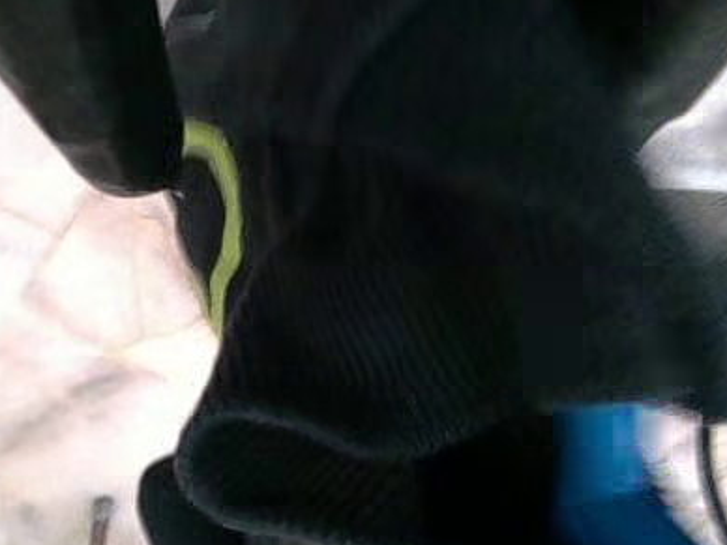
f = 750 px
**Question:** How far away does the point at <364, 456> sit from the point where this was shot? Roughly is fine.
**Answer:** 8 centimeters

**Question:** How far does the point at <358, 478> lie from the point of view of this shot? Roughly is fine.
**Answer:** 8 centimeters

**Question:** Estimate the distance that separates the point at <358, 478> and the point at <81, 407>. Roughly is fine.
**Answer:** 99 centimeters

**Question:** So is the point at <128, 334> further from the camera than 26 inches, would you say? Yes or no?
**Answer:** yes

